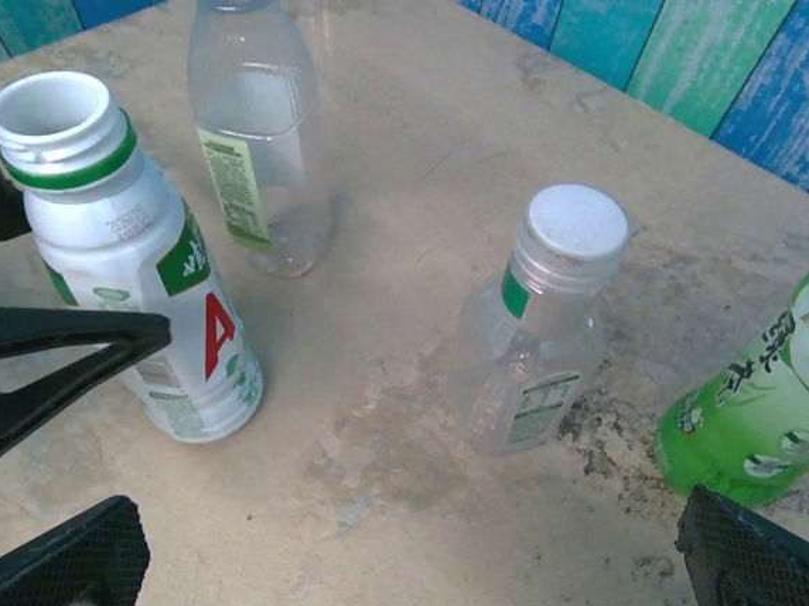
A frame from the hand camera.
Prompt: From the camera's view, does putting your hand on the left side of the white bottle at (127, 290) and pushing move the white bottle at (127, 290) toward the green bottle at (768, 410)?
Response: yes

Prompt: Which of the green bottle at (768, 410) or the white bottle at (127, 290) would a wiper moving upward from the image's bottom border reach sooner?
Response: the green bottle

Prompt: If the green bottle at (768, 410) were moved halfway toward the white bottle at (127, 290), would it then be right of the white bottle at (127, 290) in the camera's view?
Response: yes

